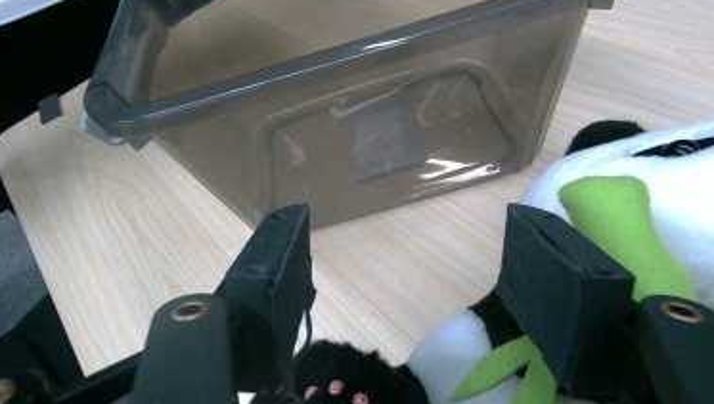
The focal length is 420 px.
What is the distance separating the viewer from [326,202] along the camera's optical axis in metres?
0.251

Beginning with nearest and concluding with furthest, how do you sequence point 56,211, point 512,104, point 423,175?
point 512,104
point 423,175
point 56,211

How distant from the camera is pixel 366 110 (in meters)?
0.195

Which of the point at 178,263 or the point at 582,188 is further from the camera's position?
the point at 178,263

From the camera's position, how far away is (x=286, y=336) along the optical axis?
7.7 centimetres

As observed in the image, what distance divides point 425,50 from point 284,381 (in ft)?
0.439

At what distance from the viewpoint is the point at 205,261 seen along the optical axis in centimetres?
27.9

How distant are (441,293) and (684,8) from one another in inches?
11.90

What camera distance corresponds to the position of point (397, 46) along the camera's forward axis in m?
0.161

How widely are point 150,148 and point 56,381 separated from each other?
0.198 m

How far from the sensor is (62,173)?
1.221ft

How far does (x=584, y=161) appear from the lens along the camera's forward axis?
0.147 metres

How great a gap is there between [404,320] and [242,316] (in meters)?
0.165

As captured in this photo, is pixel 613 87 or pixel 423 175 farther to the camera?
pixel 613 87

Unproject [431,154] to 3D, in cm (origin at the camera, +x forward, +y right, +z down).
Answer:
(23.0, 4.2, -2.7)

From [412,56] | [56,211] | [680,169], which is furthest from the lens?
[56,211]

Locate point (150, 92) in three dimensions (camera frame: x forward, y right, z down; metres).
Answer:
(0.217, -0.106, -0.056)

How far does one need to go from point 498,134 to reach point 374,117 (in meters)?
0.074

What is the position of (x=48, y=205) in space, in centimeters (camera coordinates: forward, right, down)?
(35.1, -25.5, 0.3)

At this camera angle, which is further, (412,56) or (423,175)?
(423,175)

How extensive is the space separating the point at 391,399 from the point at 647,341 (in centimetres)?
6.3

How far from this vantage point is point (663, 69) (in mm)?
284

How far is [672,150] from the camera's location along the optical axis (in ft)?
0.452
